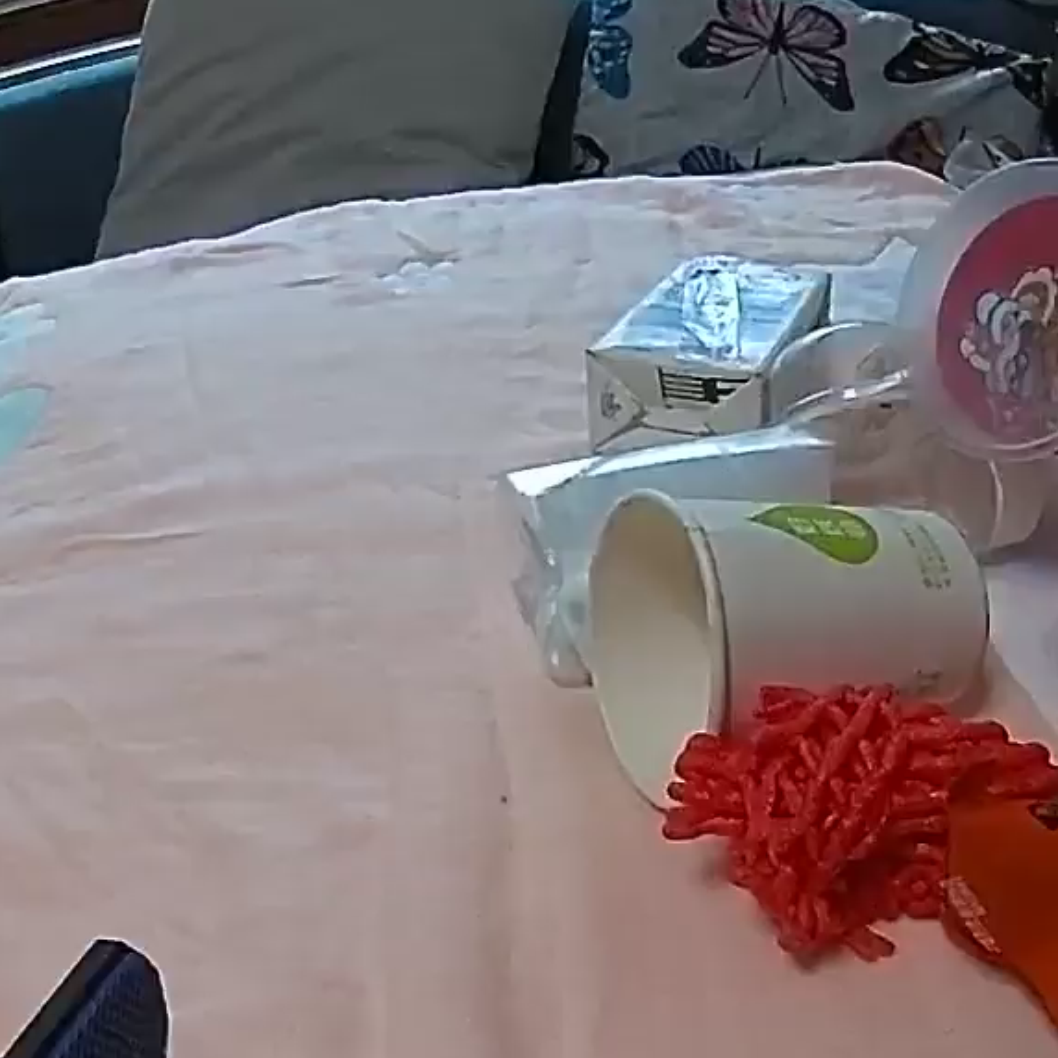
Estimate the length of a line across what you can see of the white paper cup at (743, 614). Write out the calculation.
Actual size ≈ 10.0 cm
Endpoints: (593, 667), (964, 539)
Size in pixels = √((964 − 593)² + (667 − 539)²) = 392 px
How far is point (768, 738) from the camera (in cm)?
22.4
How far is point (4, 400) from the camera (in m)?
0.496
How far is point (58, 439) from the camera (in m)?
0.458
